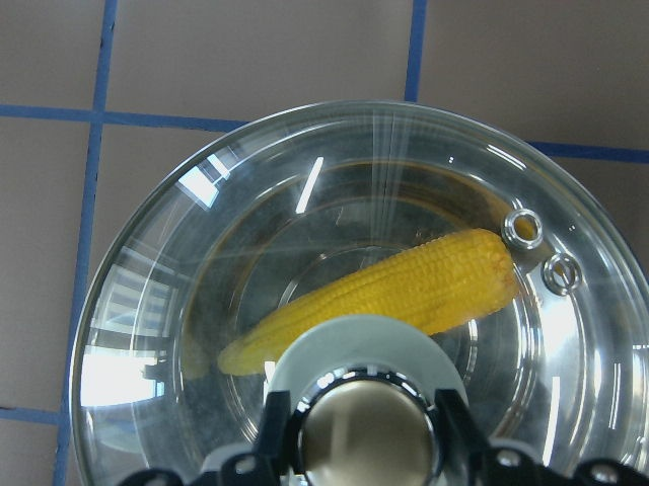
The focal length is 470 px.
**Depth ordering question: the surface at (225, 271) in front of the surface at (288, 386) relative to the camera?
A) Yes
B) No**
B) No

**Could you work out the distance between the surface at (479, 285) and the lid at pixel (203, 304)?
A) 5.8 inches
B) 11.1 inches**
A) 5.8 inches

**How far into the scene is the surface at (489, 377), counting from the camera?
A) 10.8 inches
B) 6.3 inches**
A) 10.8 inches

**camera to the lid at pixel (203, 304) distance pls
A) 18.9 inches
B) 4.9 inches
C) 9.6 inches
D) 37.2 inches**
C) 9.6 inches

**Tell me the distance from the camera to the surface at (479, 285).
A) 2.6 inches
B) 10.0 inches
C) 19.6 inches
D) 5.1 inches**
B) 10.0 inches

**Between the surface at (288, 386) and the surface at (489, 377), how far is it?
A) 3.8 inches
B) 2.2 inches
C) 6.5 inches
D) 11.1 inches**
C) 6.5 inches

